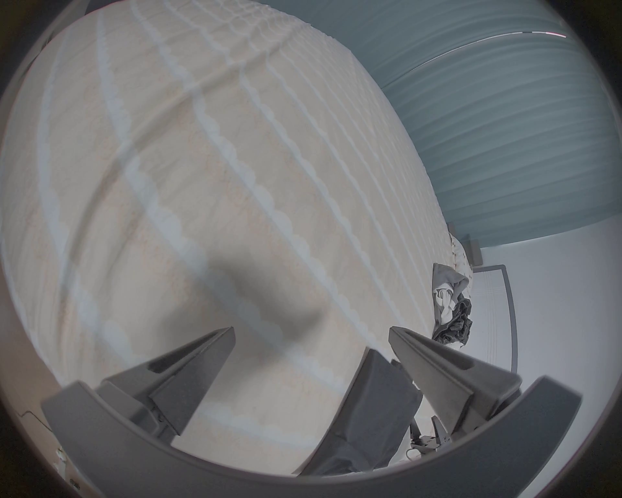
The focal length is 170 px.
What depth would a depth sensor at the camera report for the spot at pixel [314, 147]?
(A) 106 mm
(B) 202 mm
B

Need depth of the spot at pixel [368, 312] from the camera.
(A) 219 mm
(B) 120 mm
A

Need depth of the spot at pixel [253, 218] from the camera.
(A) 136 mm
(B) 265 mm
A

